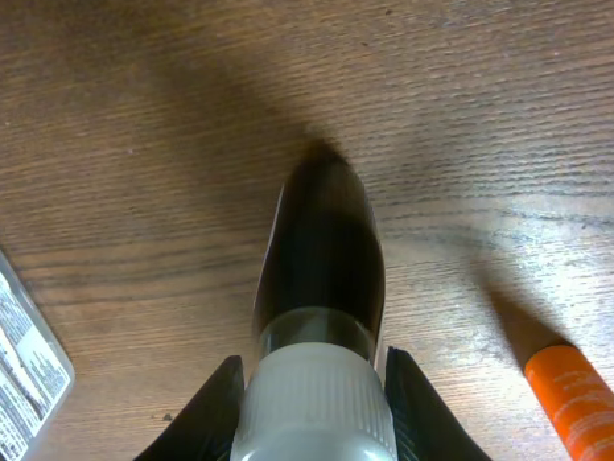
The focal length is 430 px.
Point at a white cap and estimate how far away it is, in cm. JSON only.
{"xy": [317, 415], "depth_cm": 7.2}
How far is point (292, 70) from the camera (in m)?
0.151
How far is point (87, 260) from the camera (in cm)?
18.8
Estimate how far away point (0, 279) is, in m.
0.176
